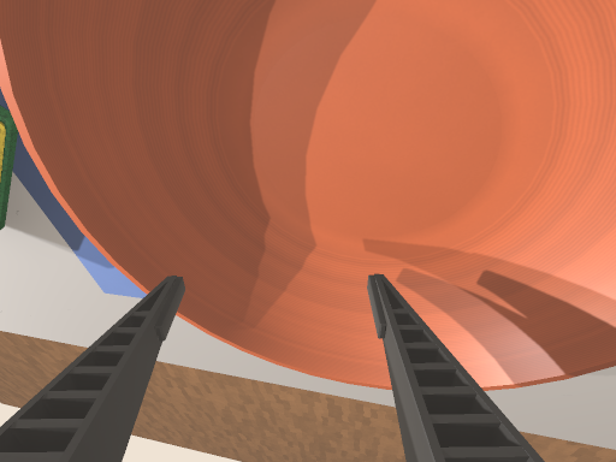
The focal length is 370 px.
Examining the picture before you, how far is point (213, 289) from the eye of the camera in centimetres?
15.6

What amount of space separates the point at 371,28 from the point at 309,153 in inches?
1.70

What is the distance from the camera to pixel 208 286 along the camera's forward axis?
0.155 metres

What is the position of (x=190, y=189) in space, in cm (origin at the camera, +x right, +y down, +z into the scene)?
(-4.4, -1.6, 13.9)

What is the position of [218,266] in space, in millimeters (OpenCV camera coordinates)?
(-38, 15, 155)

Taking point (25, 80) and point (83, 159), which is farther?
point (83, 159)

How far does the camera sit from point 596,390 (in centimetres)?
19.3

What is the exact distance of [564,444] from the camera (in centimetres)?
212.5

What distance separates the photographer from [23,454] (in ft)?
0.222

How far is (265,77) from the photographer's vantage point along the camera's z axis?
0.112 m

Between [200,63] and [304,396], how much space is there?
2.619m

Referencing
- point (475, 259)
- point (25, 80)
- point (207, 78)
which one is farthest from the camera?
point (475, 259)

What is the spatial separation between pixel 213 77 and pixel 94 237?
0.221 feet

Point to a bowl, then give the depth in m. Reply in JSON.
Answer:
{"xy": [341, 169], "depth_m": 0.128}

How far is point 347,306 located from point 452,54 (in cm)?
10.5

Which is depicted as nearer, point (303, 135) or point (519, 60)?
point (519, 60)

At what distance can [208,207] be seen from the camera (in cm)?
14.5

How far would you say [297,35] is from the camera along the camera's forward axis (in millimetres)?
102
